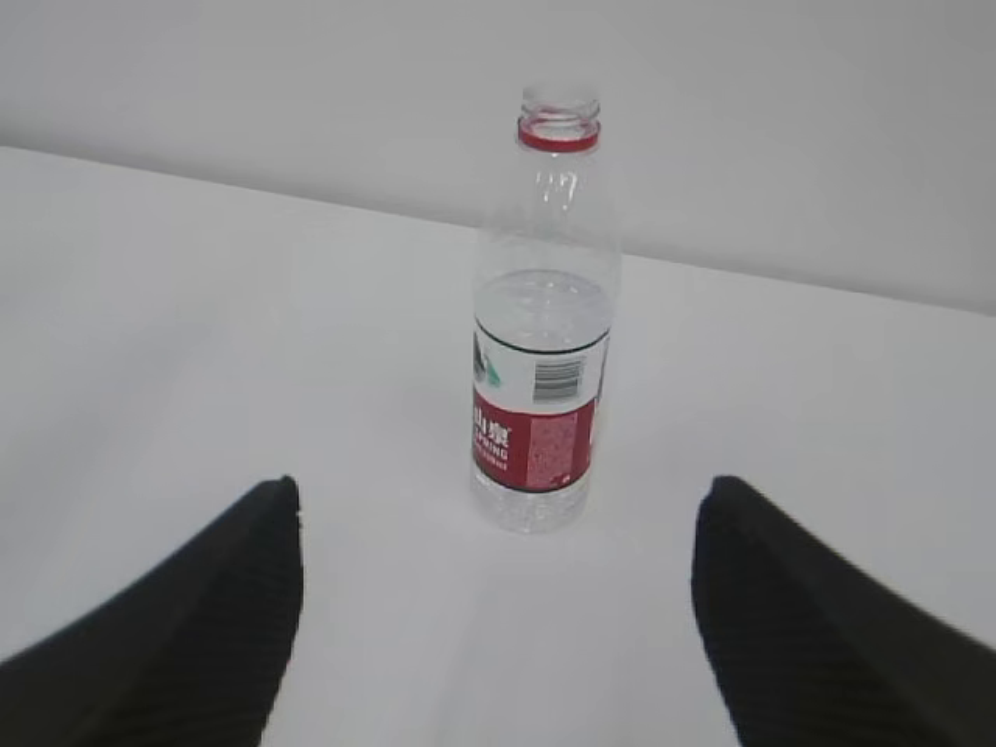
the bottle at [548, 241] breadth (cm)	6
